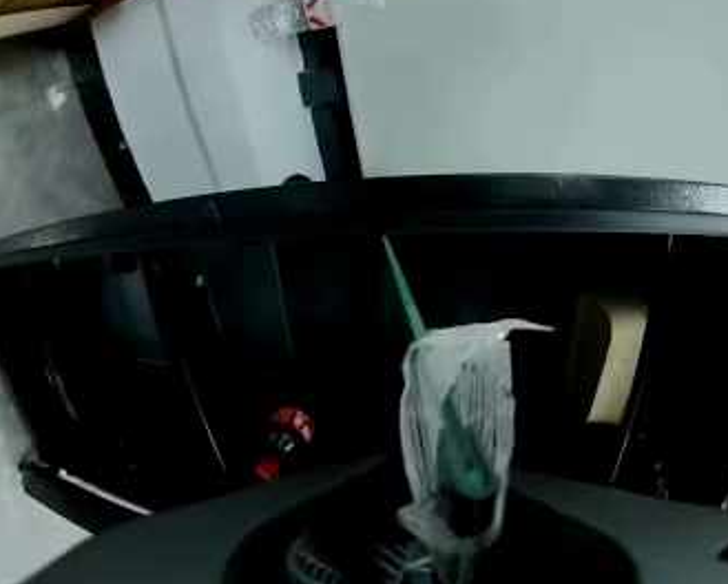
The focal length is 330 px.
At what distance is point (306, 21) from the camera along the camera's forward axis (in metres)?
0.487

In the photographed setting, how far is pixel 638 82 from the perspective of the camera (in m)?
0.490

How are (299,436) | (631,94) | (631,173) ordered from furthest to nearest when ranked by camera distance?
(631,173), (631,94), (299,436)

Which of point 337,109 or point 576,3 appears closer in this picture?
point 576,3

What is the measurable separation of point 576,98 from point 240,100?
25.96 inches

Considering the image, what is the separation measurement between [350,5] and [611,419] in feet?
2.454

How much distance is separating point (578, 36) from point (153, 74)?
807mm

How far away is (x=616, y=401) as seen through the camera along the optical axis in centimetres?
31.4

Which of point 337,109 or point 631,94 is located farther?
point 337,109

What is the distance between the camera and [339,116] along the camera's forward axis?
0.763 metres

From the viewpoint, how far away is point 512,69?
555 mm

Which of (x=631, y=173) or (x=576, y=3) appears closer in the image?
(x=576, y=3)

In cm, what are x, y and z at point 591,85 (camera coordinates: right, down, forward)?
(46.0, -44.0, 52.7)

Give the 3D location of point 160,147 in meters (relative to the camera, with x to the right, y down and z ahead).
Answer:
(-0.411, -0.281, 0.600)

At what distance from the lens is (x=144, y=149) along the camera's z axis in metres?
0.611

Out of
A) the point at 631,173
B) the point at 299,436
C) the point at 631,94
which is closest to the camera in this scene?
the point at 299,436

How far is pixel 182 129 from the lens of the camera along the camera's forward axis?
1.853 ft

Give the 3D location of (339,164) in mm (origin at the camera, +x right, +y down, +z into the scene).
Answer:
(-69, -329, 841)

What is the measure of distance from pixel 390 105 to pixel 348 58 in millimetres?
132

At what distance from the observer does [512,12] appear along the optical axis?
484mm

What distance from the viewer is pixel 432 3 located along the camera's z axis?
0.510 meters

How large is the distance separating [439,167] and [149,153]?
2.056 feet

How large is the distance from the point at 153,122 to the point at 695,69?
1.131 m
